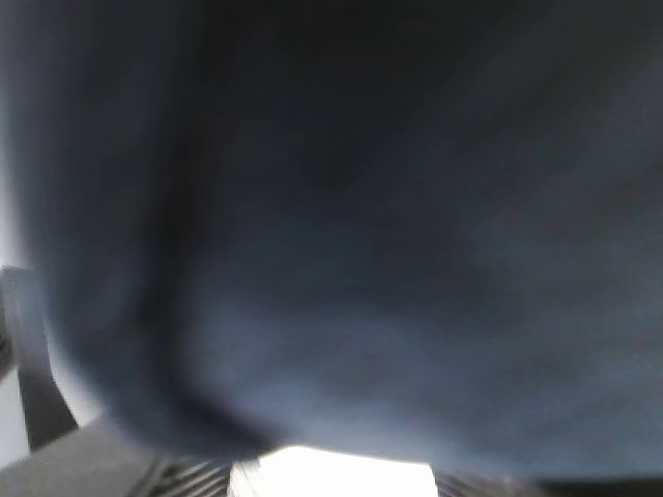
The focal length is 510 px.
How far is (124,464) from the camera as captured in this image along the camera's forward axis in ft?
0.201

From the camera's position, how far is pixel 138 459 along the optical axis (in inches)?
2.47

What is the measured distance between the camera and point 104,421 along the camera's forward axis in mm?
72

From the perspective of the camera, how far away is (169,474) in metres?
0.064

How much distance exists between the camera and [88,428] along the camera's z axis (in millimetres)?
70

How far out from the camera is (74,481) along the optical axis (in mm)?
57

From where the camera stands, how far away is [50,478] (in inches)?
2.29

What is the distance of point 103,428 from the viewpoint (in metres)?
0.071
